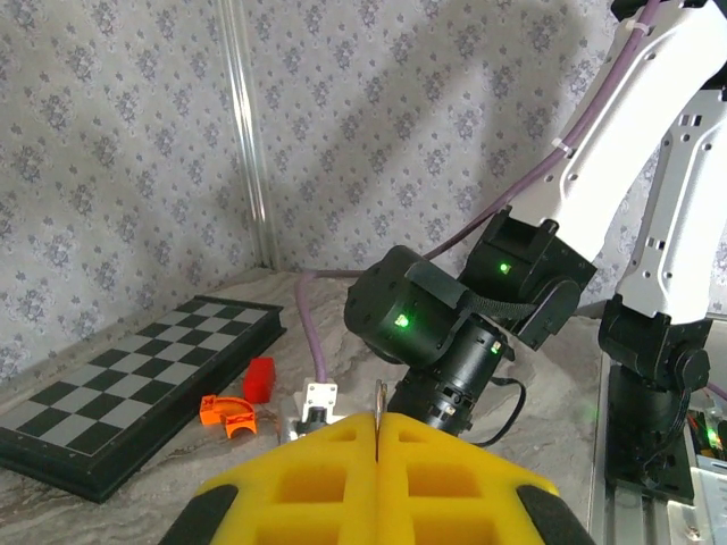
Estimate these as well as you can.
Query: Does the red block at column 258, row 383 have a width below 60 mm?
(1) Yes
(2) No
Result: 1
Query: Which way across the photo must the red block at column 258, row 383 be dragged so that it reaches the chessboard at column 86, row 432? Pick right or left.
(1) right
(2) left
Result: 2
